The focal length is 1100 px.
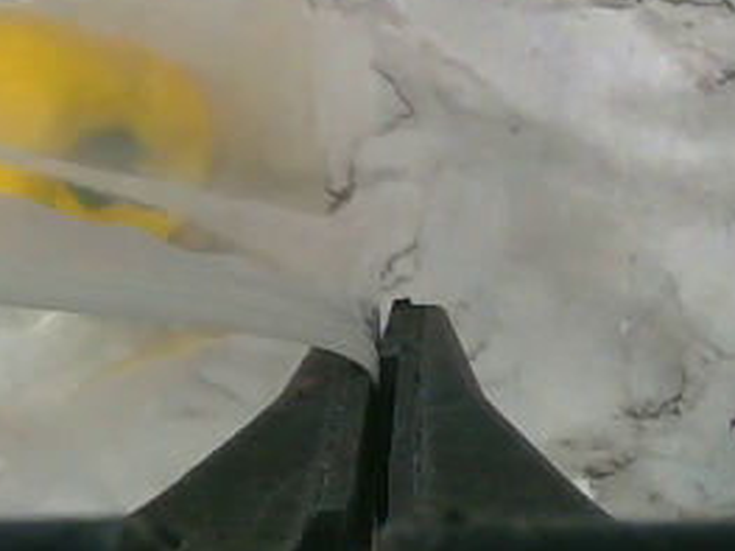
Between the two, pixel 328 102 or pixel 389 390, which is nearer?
pixel 389 390

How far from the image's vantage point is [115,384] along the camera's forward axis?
336 millimetres

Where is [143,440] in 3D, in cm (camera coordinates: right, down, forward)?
(-6.6, 4.8, 33.3)

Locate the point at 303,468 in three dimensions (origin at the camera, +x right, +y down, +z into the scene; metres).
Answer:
(-0.005, 0.015, 0.091)

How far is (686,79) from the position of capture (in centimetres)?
26.3

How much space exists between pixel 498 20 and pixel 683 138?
2.24 inches

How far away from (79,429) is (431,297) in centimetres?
12.2

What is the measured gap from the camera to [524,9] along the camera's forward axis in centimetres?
27.7

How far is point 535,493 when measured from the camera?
8.4cm

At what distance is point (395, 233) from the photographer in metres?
0.297

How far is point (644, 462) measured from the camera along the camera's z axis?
0.274 meters

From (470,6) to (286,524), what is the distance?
0.737 ft

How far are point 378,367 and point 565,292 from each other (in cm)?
16.9

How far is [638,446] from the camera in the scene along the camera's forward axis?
0.275 m

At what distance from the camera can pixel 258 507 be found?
0.272 ft

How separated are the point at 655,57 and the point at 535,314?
0.072m

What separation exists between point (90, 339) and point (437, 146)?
0.409 ft

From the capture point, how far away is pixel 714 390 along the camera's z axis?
10.48 inches

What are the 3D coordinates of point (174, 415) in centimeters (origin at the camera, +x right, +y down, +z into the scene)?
(-5.6, 4.0, 32.8)
